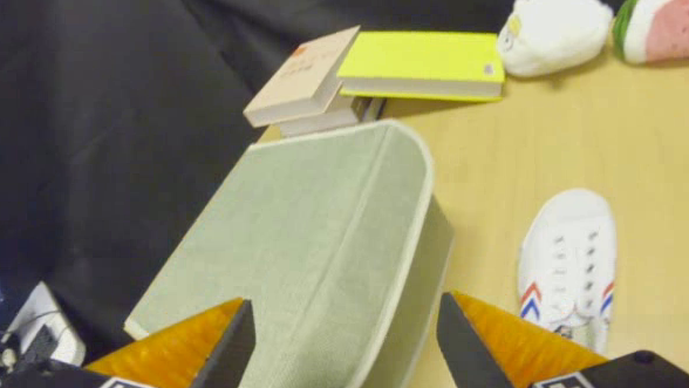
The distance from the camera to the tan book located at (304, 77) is 0.612 m.
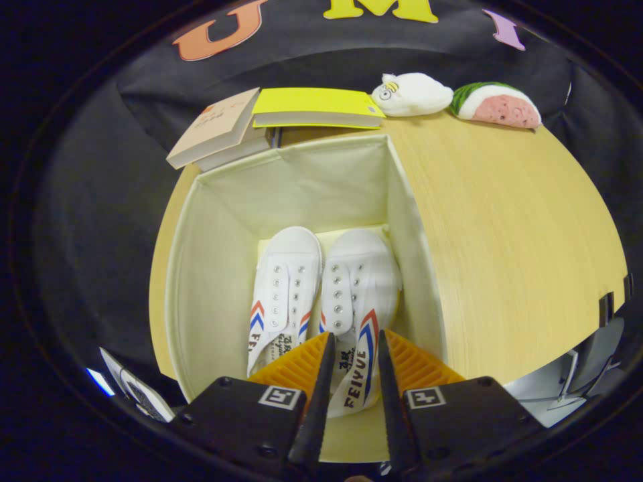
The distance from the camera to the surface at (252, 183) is 0.209 m.
